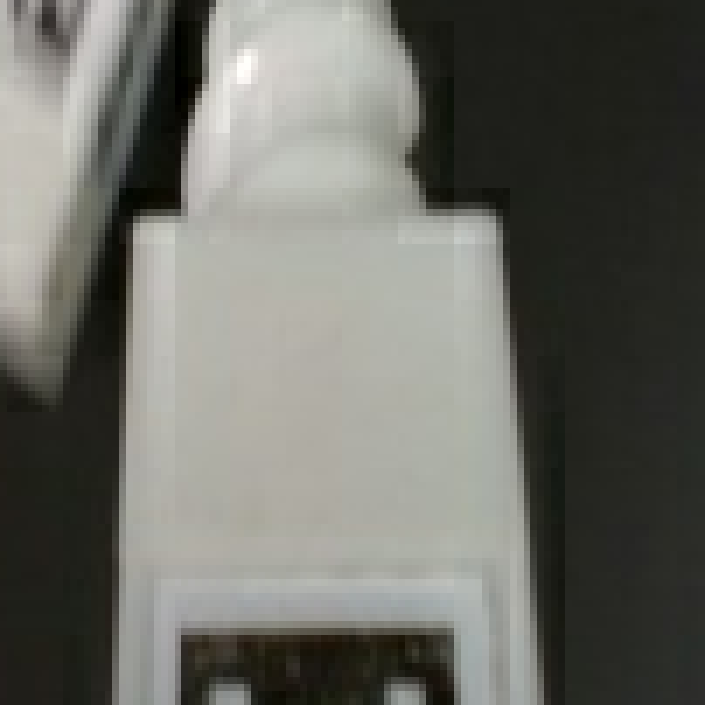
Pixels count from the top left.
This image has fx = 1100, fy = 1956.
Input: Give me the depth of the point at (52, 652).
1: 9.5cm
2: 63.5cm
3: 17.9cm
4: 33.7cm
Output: 3
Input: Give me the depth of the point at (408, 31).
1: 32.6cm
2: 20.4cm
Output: 2
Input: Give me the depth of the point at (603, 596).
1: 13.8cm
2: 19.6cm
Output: 2
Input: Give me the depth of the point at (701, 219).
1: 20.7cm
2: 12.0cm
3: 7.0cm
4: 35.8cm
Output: 1
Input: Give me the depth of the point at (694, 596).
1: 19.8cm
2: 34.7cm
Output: 1
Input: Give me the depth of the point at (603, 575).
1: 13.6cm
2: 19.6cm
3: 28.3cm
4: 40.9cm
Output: 2
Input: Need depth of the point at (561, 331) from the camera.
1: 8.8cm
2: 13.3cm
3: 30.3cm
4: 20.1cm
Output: 4
